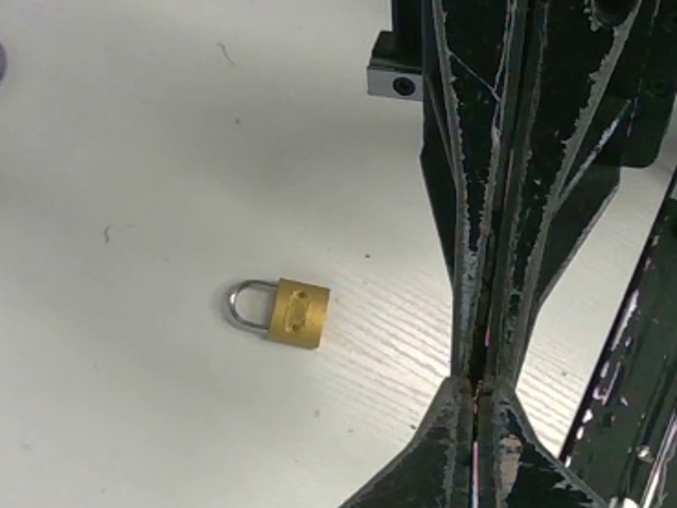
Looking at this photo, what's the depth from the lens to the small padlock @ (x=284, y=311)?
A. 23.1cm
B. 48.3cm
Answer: B
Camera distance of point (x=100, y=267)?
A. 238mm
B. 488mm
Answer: B
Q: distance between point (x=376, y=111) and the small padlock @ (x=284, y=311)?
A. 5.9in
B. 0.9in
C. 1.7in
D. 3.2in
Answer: A
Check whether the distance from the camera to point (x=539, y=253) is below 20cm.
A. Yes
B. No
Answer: A
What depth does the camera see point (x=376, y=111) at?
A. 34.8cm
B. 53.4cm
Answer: B
